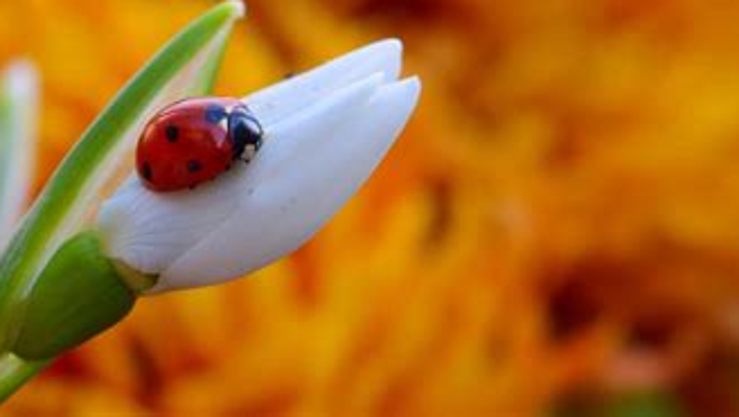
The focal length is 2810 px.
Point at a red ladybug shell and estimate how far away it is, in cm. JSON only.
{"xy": [188, 143], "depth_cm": 14.2}
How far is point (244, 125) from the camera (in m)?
0.14
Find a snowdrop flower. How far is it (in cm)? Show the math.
Location: (273, 183)
Endpoints: (127, 278), (415, 77)
Apparent size = sqrt((415 - 127)^2 + (278 - 77)^2) = 351 px
Real size: about 1.8 cm
Depth = focal length * real size / apparent size = 2810 * 1.8 / 351 = 14.4 cm
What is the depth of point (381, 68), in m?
0.14
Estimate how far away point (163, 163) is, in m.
0.14
